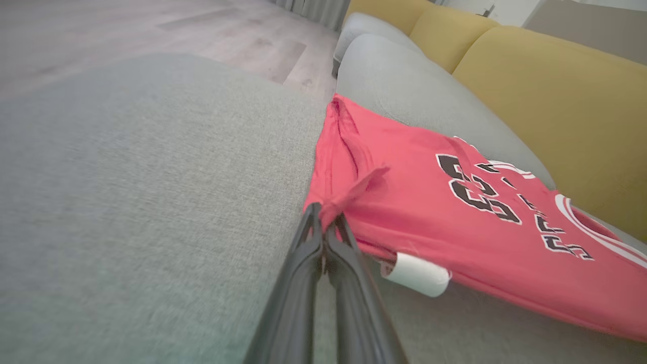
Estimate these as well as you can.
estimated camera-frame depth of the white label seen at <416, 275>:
112 mm
